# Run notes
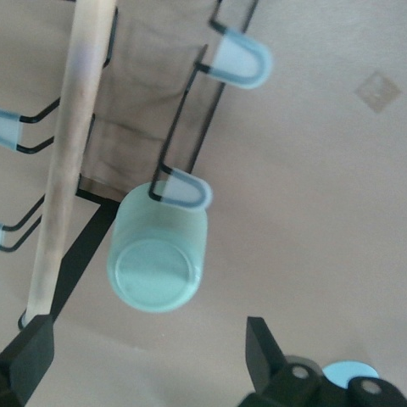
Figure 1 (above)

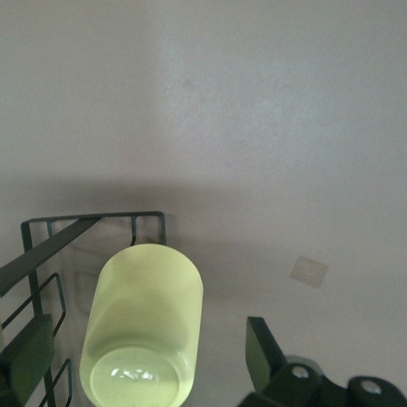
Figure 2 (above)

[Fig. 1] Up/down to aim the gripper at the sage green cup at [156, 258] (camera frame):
up
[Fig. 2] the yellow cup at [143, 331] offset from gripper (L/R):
5mm to the left
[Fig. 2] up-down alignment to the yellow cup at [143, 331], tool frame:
3mm down
